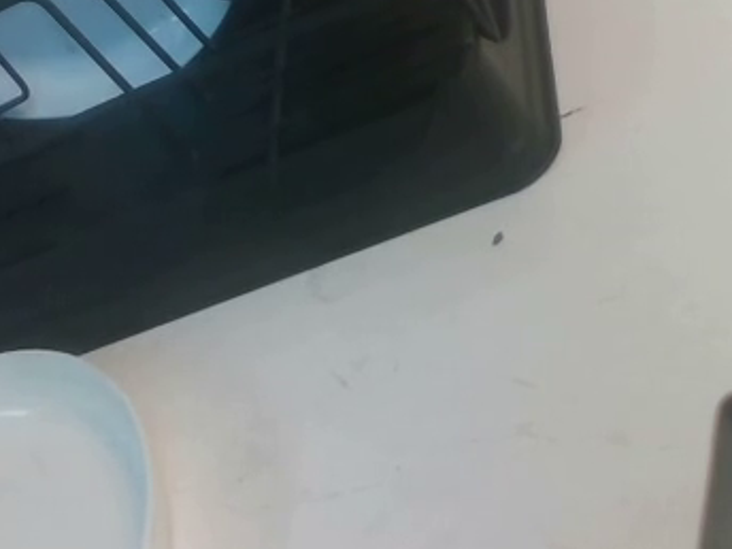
The spot at (77, 524) has a depth from the camera of 15 inches.
The additional distance from the camera to the spot at (9, 298), beyond the spot at (569, 339), is 4 inches.
The range from the camera to the spot at (286, 343) is 15 inches.
The distance from the camera to the spot at (509, 484) is 12 inches.
The Euclidean distance from the spot at (77, 524) to the spot at (696, 164) measures 8 inches.
In camera coordinates, the spot at (696, 164) has a depth of 13 inches.
The distance from the camera to the spot at (435, 226) is 15 inches.
The estimated distance from the spot at (9, 298) to the spot at (509, 484) is 8 inches.
